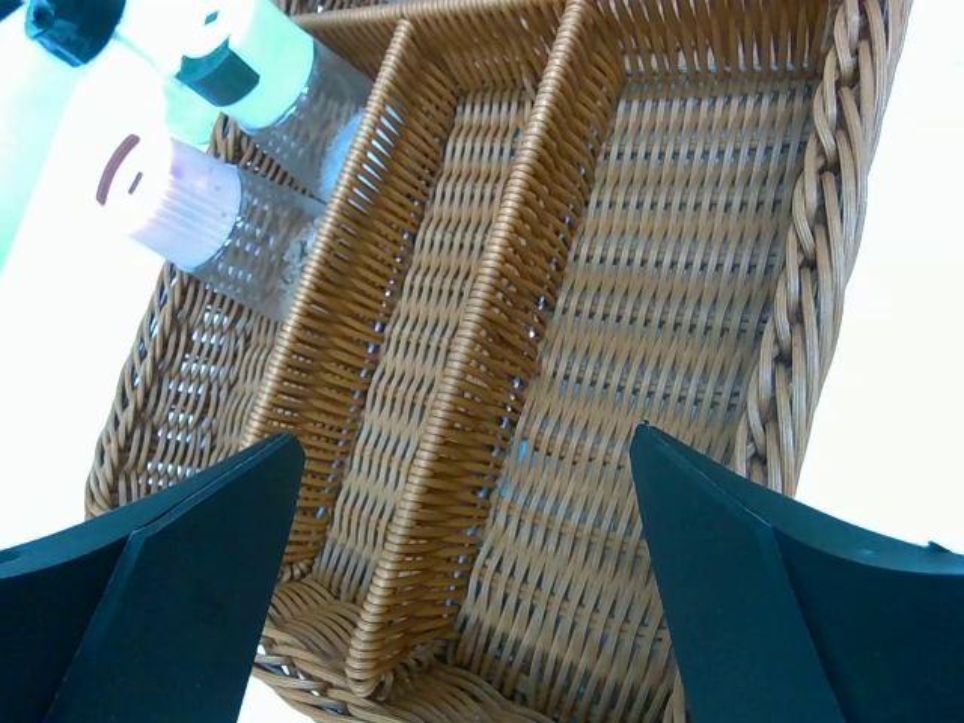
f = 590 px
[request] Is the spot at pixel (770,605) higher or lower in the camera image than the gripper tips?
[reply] lower
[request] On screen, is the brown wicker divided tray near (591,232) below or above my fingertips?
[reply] above
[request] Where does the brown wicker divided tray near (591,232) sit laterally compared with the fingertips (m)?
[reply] right by 0.049
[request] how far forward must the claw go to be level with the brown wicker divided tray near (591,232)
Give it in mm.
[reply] 116
